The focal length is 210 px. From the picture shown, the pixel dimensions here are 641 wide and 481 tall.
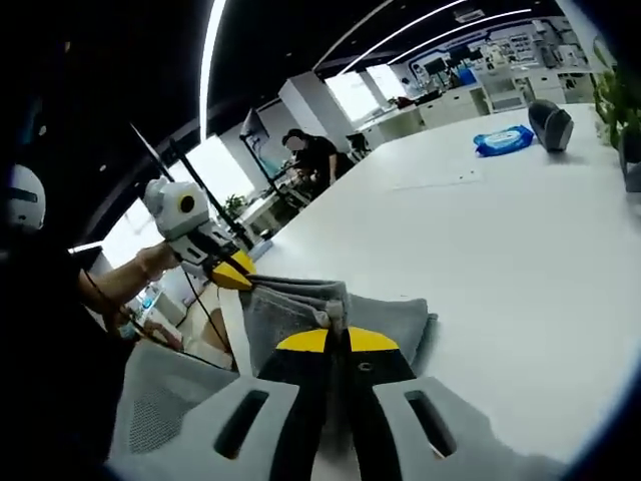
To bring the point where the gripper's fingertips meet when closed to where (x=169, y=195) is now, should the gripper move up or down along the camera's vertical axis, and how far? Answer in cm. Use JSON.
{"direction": "up", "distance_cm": 10.1}

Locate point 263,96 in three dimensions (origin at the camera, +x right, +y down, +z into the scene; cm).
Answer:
(-160.6, -322.4, 405.4)

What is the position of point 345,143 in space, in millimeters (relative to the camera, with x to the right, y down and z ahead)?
(284, -1944, 4313)

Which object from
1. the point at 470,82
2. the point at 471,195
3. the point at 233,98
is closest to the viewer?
the point at 471,195

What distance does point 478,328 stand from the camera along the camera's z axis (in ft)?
0.539

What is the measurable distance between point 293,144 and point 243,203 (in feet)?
5.093

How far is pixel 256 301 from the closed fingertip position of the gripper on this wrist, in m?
0.111

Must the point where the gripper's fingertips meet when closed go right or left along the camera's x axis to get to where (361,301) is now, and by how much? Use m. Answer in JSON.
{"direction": "right", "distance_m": 0.028}

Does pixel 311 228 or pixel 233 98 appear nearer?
pixel 311 228

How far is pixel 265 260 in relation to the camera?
2.318 ft

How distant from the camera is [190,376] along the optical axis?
22.9 centimetres

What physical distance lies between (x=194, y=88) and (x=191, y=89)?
5.3 centimetres

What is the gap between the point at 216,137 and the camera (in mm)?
4060

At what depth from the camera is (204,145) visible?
12.882ft

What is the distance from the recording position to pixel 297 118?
14.387 feet

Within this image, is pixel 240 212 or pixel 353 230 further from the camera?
pixel 240 212

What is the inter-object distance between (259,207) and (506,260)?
2351mm

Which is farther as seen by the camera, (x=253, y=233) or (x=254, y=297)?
(x=253, y=233)

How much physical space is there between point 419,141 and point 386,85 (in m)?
6.285

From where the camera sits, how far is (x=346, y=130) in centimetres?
433.2

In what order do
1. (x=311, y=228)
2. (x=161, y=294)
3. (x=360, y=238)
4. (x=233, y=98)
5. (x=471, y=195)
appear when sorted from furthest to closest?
1. (x=233, y=98)
2. (x=161, y=294)
3. (x=311, y=228)
4. (x=360, y=238)
5. (x=471, y=195)

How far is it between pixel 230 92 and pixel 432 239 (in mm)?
4406

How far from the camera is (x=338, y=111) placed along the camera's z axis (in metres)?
4.231

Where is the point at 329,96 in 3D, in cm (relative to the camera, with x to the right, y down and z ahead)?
(-6.8, -311.9, 411.5)

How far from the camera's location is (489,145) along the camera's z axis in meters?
0.384

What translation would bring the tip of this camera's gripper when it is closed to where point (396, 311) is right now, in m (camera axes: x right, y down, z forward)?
(0.063, 0.035, 0.099)

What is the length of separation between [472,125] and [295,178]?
82.40 inches
